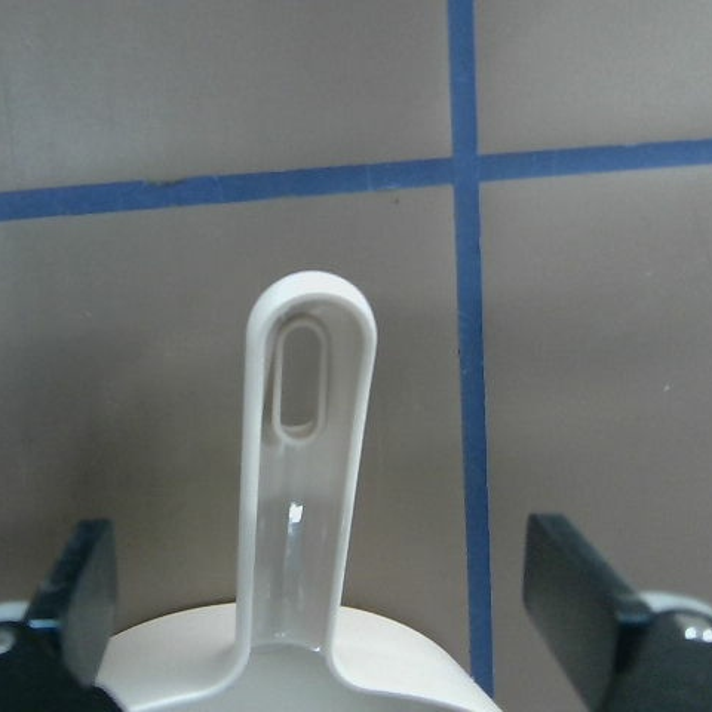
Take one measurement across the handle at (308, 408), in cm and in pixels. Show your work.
Real size ≈ 12.9 cm
Endpoints: (298, 643), (314, 271)
Size in the image = sqrt((314 - 298)^2 + (643 - 271)^2) = 372 px
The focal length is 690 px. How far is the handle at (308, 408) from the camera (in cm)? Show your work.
Depth = focal length * real size / size in the image = 690 * 12.9 / 372 = 23.9 cm
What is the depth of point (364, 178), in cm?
25.6
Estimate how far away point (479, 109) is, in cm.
25.5
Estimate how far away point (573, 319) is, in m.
0.272
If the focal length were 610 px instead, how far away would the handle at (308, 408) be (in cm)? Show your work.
Depth = focal length * real size / size in the image = 610 * 12.9 / 372 = 21.2 cm
